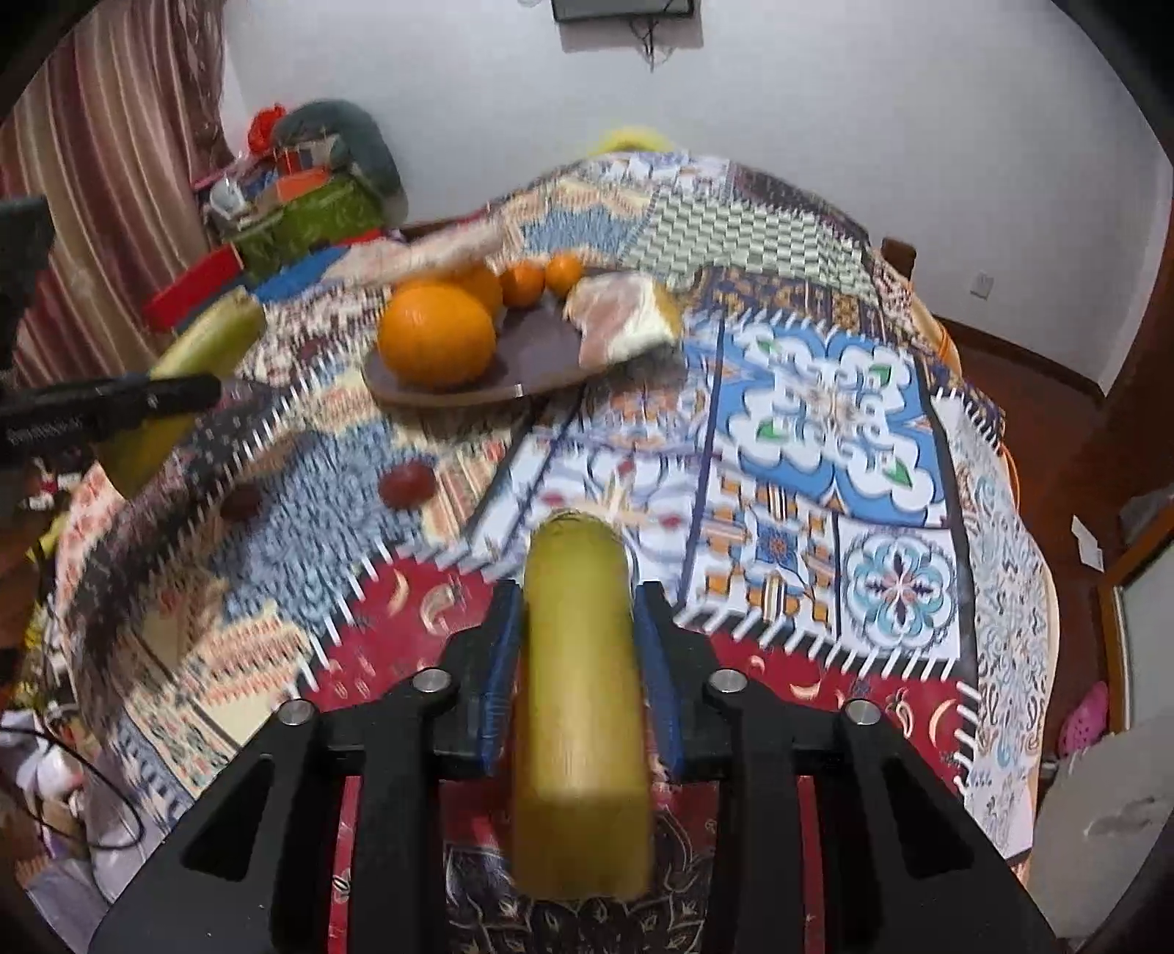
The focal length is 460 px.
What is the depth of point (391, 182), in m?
1.321
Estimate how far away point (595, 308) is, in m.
0.249
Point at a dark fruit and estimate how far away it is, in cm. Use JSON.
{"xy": [409, 485], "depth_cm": 19.0}
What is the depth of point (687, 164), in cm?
49.3
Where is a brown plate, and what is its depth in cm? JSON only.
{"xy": [536, 359], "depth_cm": 25.0}
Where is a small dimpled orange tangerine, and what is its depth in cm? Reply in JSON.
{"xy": [523, 282], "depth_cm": 28.9}
